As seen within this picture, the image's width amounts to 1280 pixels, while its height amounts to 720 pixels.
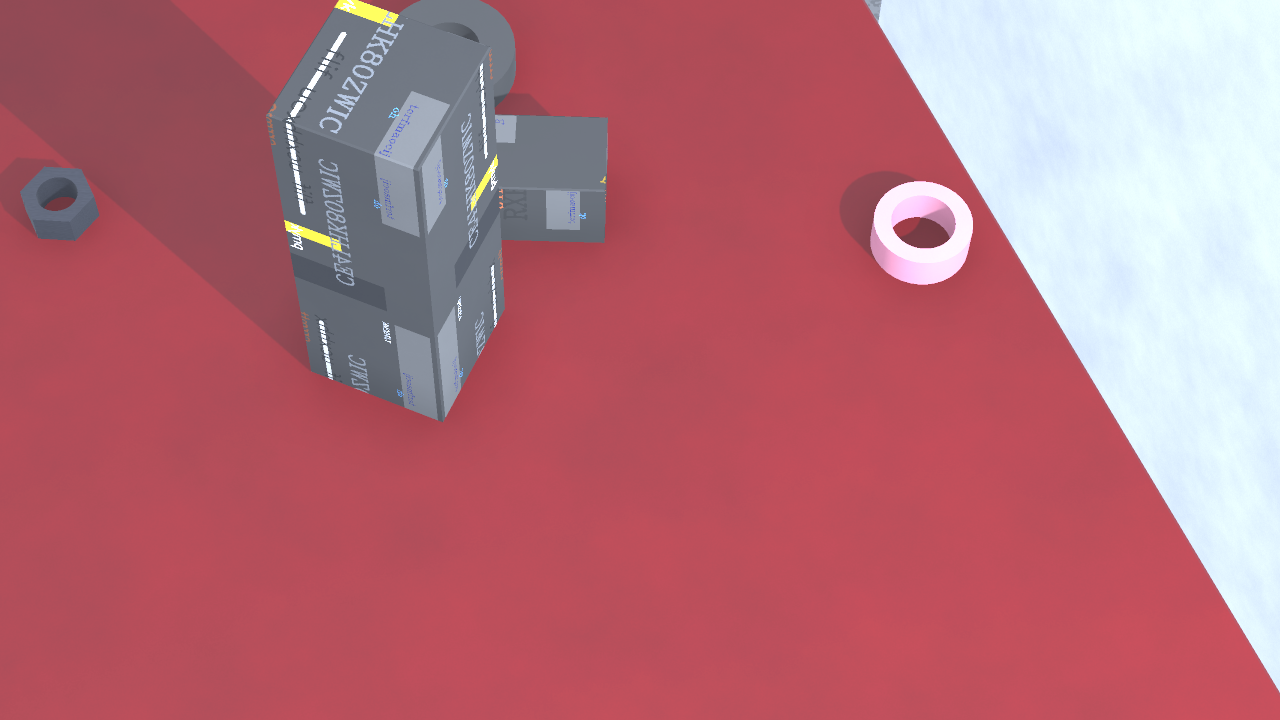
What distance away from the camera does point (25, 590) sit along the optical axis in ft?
3.834

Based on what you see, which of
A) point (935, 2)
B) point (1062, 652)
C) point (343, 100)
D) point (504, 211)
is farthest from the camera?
point (935, 2)

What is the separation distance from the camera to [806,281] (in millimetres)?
1265

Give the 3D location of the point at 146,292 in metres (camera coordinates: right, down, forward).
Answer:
(-0.243, -0.033, 1.254)

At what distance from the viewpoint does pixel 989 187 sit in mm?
1653

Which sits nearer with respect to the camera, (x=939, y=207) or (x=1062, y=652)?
(x=1062, y=652)

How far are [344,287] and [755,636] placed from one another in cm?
24.5

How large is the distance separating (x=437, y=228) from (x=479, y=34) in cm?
24.8

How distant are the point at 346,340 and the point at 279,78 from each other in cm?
19.8

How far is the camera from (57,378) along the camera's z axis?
4.028 feet

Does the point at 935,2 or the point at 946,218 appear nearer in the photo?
the point at 946,218

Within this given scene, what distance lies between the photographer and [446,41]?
1.077 metres

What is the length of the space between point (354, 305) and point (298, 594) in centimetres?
13.6

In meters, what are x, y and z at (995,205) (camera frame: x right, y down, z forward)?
(0.231, -0.100, 1.654)

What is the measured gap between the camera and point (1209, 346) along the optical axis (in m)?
1.424

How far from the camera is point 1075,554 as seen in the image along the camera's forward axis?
1.188 meters

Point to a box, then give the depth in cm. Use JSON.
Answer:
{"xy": [552, 177], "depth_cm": 123.9}

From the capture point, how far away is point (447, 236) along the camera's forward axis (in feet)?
3.657
